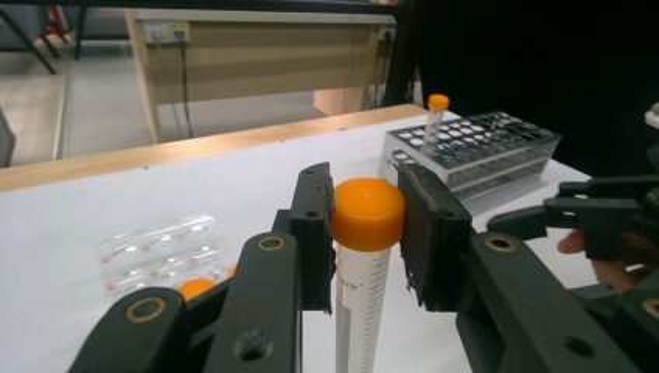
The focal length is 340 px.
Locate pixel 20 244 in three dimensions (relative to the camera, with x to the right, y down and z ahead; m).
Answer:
(-0.289, 0.055, 0.314)

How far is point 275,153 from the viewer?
506 mm

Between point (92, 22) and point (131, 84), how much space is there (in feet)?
3.717

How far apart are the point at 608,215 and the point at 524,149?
0.252 meters

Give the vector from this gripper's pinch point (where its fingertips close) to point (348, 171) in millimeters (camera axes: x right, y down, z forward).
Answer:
(19, -23, 372)

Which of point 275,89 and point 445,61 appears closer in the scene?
point 445,61

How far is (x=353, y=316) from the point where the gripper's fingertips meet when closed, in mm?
56

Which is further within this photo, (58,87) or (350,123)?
(58,87)

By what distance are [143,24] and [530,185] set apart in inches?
57.84

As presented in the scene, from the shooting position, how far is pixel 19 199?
0.366m

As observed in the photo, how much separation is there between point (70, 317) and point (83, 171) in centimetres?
26.5

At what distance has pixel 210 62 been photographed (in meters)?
1.511

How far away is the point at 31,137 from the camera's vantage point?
182.4cm

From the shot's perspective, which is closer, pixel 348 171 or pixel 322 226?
pixel 322 226

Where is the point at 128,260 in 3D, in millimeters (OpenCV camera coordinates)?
(-133, 49, 222)

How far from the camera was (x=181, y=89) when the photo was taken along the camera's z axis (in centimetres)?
149.9

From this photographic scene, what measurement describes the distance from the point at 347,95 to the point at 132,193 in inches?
69.26

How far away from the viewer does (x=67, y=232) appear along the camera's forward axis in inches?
13.08

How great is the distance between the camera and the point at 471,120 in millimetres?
495

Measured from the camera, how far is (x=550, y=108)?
1.068 m

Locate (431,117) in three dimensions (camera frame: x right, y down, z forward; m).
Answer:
(0.121, -0.082, 0.400)

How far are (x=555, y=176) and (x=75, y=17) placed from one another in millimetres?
4130

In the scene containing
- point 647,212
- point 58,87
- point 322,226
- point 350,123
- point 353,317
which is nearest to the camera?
point 322,226

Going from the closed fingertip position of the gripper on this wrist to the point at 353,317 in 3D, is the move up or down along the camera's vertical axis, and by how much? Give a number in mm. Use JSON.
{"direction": "down", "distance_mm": 51}

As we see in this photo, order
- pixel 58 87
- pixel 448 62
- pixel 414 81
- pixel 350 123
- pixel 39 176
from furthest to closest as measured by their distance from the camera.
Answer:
pixel 58 87 → pixel 414 81 → pixel 448 62 → pixel 350 123 → pixel 39 176

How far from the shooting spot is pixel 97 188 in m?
0.393

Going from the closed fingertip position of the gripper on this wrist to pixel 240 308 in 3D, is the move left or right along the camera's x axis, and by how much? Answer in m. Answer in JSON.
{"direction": "left", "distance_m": 0.024}
